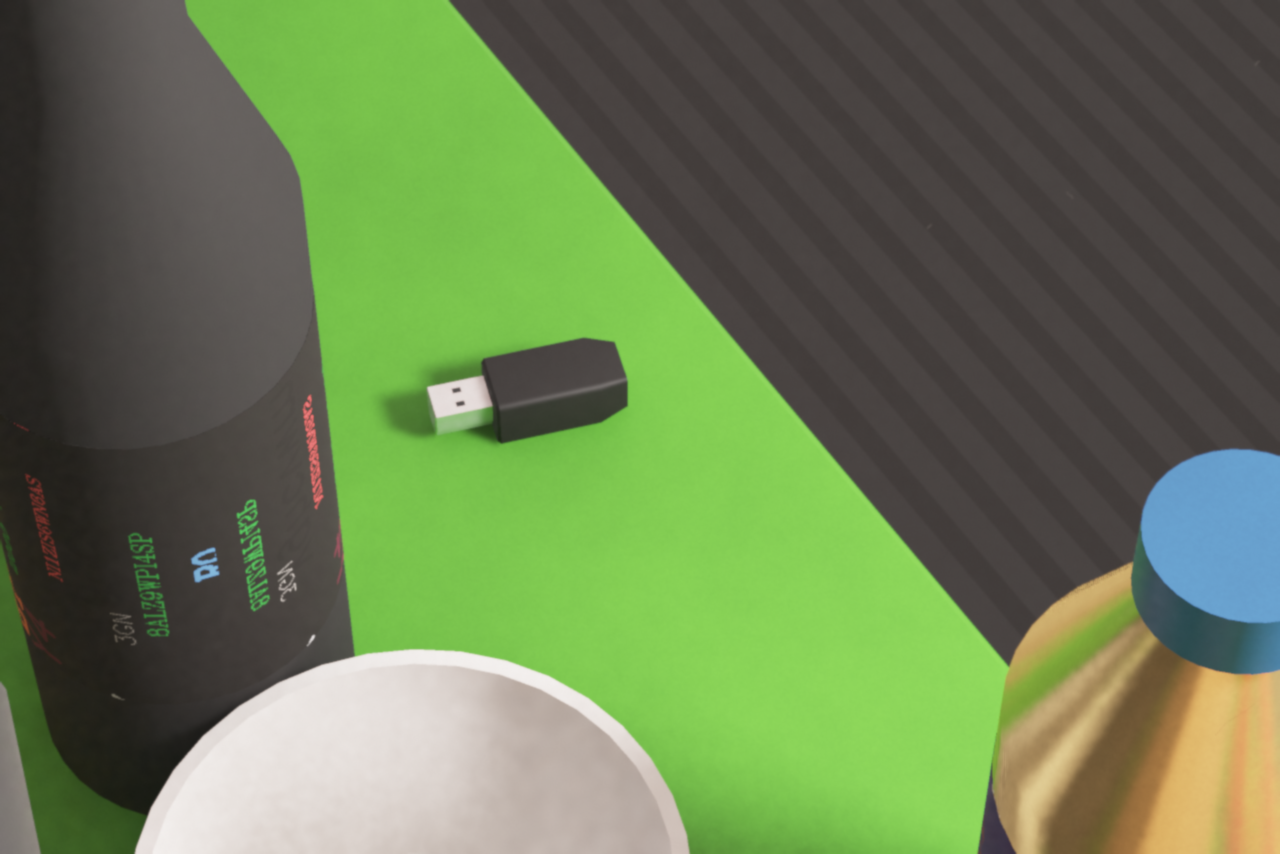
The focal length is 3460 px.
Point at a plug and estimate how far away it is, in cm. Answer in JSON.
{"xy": [535, 391], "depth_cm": 69.2}
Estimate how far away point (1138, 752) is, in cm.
50.2
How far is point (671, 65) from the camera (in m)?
1.797
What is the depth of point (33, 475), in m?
0.568
